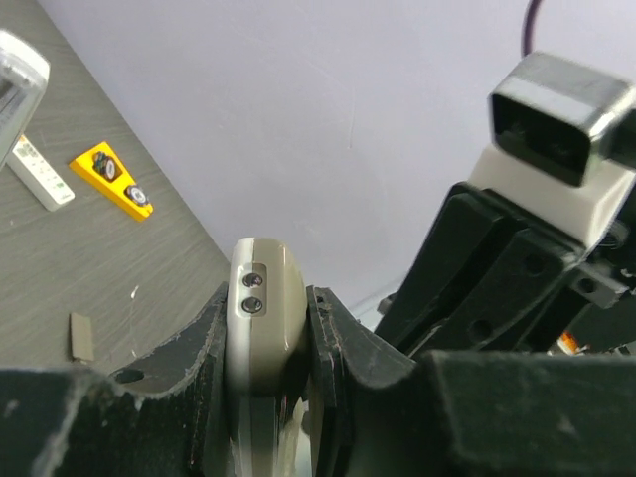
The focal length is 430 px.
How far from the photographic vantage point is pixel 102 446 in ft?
0.111

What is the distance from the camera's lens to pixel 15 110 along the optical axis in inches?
10.83

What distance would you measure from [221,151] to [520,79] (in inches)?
27.55

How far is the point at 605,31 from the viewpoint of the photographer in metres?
0.702

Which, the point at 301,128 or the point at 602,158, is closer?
the point at 602,158

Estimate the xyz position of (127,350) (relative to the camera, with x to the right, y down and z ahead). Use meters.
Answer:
(-0.220, 0.129, 0.478)

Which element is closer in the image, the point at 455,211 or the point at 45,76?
the point at 455,211

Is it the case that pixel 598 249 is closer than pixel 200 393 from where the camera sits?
No

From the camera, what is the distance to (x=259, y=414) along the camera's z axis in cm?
10.4

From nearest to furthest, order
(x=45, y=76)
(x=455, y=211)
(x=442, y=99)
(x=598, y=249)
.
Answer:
(x=455, y=211) → (x=598, y=249) → (x=45, y=76) → (x=442, y=99)

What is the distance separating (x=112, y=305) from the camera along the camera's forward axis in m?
0.496

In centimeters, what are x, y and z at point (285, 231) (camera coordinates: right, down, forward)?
(-6.4, -1.5, 83.7)

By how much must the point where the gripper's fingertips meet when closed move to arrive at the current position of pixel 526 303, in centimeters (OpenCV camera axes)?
(9.6, 0.7, 2.5)

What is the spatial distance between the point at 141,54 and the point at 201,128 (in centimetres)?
17.3

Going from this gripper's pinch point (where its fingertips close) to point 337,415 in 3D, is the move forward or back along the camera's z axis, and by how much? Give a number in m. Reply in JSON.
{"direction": "back", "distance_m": 0.071}

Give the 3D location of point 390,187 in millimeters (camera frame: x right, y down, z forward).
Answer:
(130, -93, 796)

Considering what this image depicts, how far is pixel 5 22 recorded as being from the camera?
23.80 inches

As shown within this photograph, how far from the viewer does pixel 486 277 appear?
7.11 inches

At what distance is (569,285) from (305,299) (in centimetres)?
12.3

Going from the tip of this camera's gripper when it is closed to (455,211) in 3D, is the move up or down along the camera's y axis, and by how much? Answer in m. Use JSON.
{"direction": "up", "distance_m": 0.031}

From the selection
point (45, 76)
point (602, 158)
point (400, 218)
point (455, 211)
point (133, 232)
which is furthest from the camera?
point (400, 218)

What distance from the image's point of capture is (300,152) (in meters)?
0.793

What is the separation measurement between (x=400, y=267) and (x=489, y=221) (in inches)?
26.01

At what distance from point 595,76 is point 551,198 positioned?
51 millimetres

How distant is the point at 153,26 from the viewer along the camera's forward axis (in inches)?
29.70

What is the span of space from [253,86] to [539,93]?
0.678 meters

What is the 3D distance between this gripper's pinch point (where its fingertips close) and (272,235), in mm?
698
